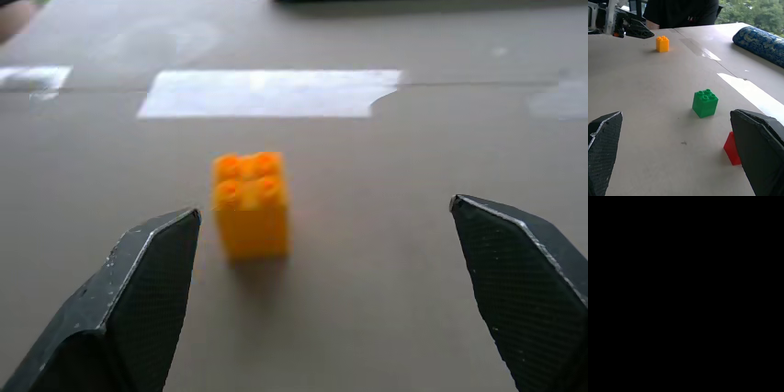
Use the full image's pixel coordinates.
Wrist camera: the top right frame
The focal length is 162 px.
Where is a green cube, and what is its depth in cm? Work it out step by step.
Location: (705, 102)
Opposite edges: (702, 117), (707, 89)
Size in pixels = √((707 - 702)² + (117 - 89)²) = 28 px
Physical size ≈ 5.1 cm
Distance = focal length · physical size / size in pixels = 162 · 5.1 / 28 = 29.5 cm
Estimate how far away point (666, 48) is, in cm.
50.7
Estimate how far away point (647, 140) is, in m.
0.249
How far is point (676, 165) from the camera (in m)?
0.218
